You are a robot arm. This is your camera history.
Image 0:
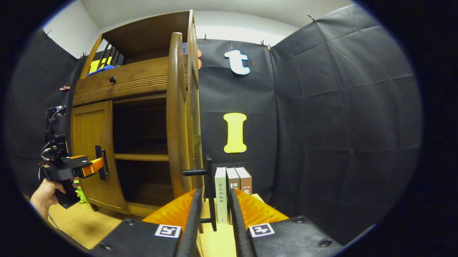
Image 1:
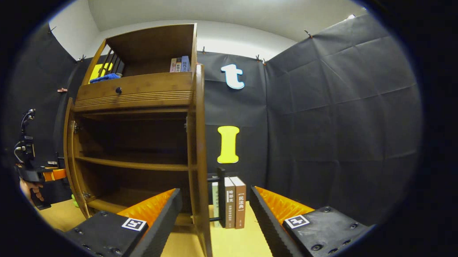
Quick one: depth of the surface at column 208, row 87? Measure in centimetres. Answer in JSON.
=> {"result_cm": 111.7}
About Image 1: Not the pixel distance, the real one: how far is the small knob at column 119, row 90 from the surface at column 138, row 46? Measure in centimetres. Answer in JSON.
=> {"result_cm": 53.0}
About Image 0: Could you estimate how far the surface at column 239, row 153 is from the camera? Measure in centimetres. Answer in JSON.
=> {"result_cm": 107.5}
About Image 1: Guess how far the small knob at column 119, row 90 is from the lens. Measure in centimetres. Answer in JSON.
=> {"result_cm": 38.8}
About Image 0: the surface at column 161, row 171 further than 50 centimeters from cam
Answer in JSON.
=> {"result": true}
